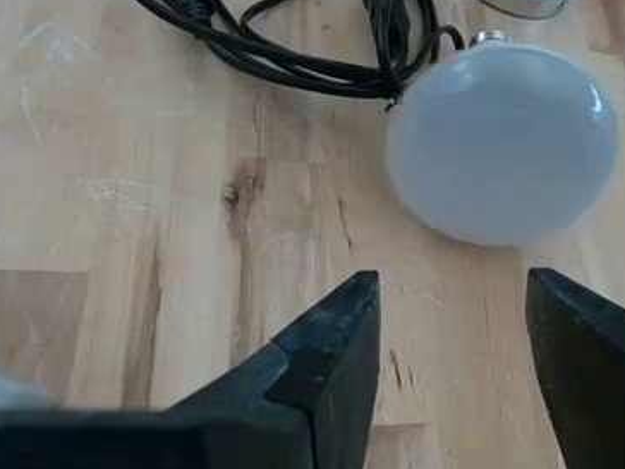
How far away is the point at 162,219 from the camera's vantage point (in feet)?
0.77

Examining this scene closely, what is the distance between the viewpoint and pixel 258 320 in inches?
8.81

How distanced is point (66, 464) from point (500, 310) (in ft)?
0.75

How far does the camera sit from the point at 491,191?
0.753ft

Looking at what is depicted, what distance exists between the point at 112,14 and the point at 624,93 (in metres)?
0.29

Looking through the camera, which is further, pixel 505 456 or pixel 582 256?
pixel 582 256

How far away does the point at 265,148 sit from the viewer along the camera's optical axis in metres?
0.26

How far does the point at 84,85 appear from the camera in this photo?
25.5cm

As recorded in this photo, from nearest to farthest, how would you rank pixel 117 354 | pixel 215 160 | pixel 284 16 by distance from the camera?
1. pixel 117 354
2. pixel 215 160
3. pixel 284 16

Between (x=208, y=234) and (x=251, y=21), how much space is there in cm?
12.0

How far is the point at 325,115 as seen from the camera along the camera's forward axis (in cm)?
27.1

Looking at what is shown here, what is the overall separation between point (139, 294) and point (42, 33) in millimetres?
130

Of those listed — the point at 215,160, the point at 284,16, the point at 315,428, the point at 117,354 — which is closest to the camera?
the point at 315,428

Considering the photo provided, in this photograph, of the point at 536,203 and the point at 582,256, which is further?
the point at 582,256

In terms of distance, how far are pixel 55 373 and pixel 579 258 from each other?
0.745 feet

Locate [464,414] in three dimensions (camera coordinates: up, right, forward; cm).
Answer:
(-7.2, 6.1, 22.1)

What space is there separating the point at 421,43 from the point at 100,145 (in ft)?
0.56

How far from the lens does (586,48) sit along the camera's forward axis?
0.33m

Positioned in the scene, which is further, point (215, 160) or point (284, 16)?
point (284, 16)

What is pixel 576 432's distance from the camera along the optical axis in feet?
0.26

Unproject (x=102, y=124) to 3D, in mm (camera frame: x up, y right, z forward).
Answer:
(47, -87, 249)

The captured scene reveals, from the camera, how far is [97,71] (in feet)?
0.85

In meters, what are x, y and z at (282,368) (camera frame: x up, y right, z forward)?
(-0.016, -0.003, 0.070)
